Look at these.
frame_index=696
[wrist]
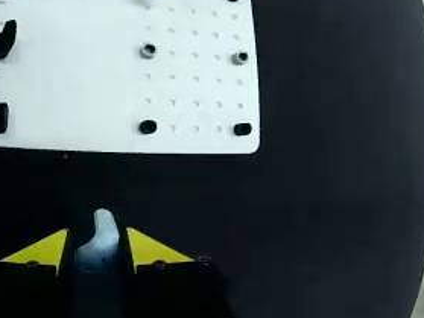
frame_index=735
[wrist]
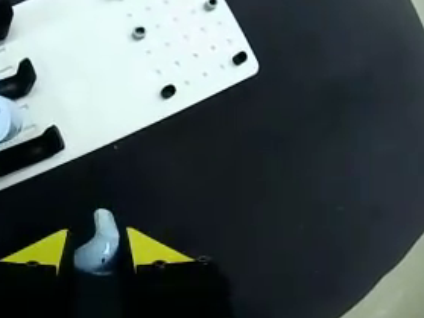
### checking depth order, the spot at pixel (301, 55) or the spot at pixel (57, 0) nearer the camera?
The spot at pixel (57, 0).

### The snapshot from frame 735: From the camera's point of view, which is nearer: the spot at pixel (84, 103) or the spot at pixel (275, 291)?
The spot at pixel (84, 103).

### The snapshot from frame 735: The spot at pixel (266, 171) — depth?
319 mm.

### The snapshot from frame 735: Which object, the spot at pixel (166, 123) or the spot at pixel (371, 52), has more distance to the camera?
The spot at pixel (371, 52).

